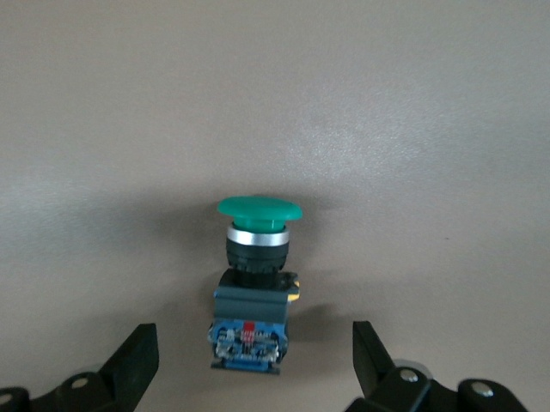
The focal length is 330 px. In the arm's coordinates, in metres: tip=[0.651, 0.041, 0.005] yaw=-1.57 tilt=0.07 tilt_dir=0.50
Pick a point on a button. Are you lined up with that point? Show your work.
Button: pixel (256, 275)
Where the gripper would land: (255, 328)
Error right in the picture ~ 0.002 m
Error up in the picture ~ 0.028 m
Picture right, in the arm's axes = (cos(yaw), sin(yaw)) = (cos(-1.57), sin(-1.57)) = (0.001, -1.000)
Picture up, in the arm's axes = (-sin(yaw), cos(yaw)) = (1.000, 0.001)
Move = error right * picture right + error up * picture up = 0.002 * (0.001, -1.000) + 0.028 * (1.000, 0.001) = (0.028, -0.002) m
Goal = tip + move = (0.651, 0.041) + (0.028, -0.002) = (0.679, 0.039) m
Distance to move = sqrt(0.028**2 + (-0.002)**2) = 0.028 m
Lined up (within 0.02 m)? 0.028 >= 0.02, so no
